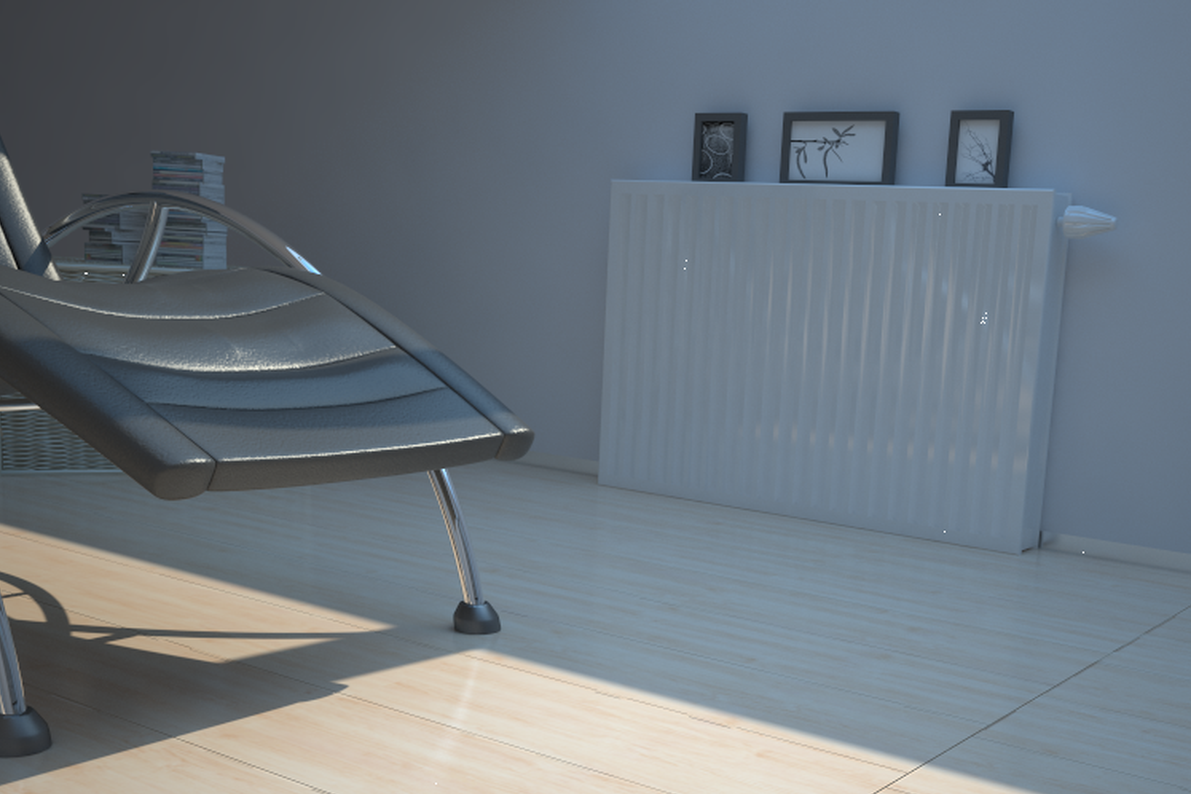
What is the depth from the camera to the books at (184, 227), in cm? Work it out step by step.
Edges: (188, 152), (191, 269)
Real span across the view ~ 30.4 cm
Span in the image = sqrt((191 - 188)**2 + (269 - 152)**2) = 117 px
Focal length ~ 1410 px
Distance from the camera = focal length * real span / span in the image = 1410 * 30.4 / 117 = 366.4 cm
